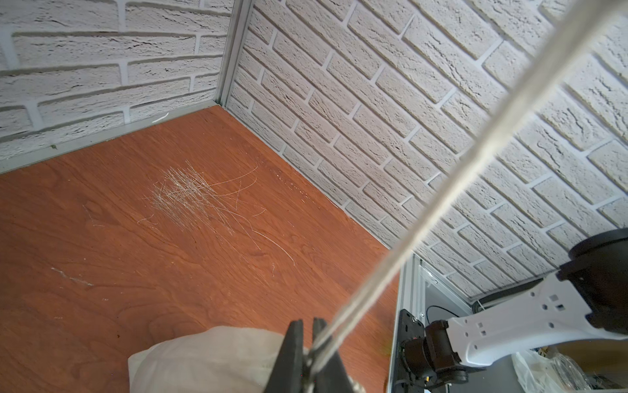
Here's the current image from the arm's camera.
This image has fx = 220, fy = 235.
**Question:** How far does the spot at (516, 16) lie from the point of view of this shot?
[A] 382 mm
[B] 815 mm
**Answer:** [A] 382 mm

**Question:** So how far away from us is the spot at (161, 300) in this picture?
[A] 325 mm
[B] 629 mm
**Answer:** [A] 325 mm

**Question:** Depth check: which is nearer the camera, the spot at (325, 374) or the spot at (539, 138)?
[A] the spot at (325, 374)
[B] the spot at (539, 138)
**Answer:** [A] the spot at (325, 374)

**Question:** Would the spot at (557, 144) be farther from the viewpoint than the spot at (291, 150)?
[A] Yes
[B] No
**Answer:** [B] No

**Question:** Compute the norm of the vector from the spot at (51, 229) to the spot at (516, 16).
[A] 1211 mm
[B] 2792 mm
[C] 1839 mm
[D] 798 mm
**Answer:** [D] 798 mm

